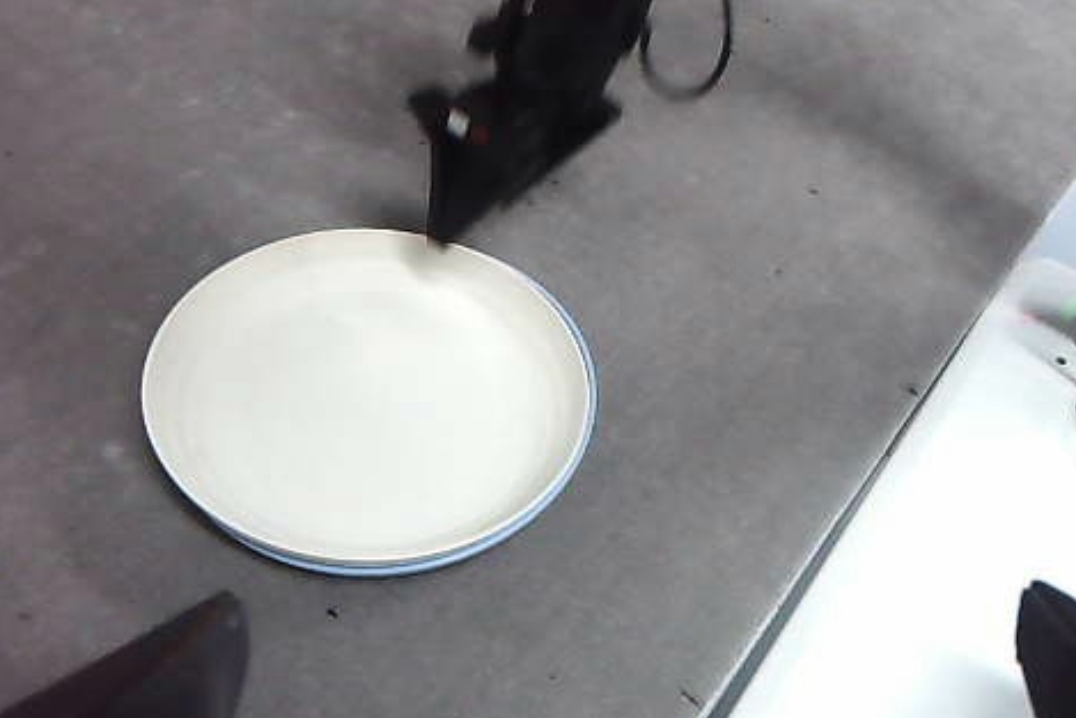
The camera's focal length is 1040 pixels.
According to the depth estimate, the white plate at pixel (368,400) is 524 millimetres from the camera.
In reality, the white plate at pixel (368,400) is 213 millimetres wide.
